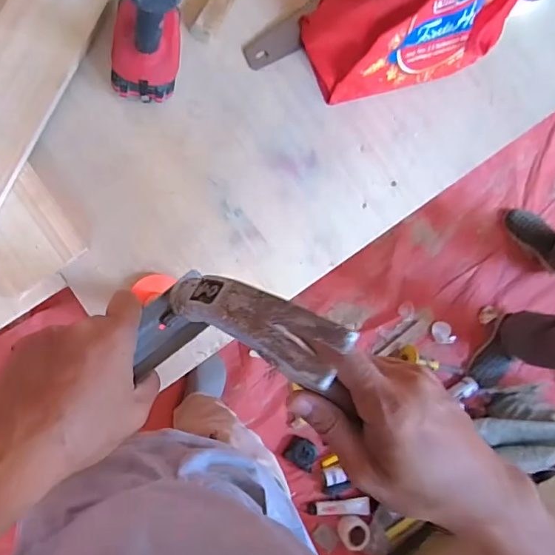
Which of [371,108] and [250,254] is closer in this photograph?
[250,254]

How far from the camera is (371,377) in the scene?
0.266 m

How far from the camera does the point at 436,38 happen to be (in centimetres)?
58.0

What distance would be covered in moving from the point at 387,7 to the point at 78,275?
0.430 meters

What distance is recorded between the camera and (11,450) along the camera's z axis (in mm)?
230

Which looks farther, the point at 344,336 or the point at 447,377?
the point at 447,377

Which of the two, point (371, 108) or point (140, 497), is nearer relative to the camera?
point (140, 497)

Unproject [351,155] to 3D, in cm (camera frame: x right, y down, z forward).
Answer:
(9.1, -16.1, 65.0)

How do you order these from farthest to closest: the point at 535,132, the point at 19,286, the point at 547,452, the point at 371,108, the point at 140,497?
the point at 535,132 > the point at 547,452 > the point at 371,108 > the point at 19,286 > the point at 140,497

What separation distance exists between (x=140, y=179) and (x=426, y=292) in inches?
48.44

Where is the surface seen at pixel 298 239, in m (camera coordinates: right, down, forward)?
(0.022, -0.048, 0.610)

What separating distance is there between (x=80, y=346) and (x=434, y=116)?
59.0 cm

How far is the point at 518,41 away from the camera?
771mm

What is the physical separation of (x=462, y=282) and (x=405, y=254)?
0.205 meters

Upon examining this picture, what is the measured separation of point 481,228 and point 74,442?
162.0 cm

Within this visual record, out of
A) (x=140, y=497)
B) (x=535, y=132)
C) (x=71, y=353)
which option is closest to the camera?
(x=71, y=353)

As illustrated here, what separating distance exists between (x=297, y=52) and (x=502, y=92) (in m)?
0.295

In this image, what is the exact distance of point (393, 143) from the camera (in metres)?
0.670

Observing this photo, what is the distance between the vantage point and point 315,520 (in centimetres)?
137.3

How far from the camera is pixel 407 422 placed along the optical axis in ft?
0.860

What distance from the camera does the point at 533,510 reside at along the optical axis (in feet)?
0.958

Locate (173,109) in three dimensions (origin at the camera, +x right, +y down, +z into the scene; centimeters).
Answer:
(-13.4, -21.2, 58.0)

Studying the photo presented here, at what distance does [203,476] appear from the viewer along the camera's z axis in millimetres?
506
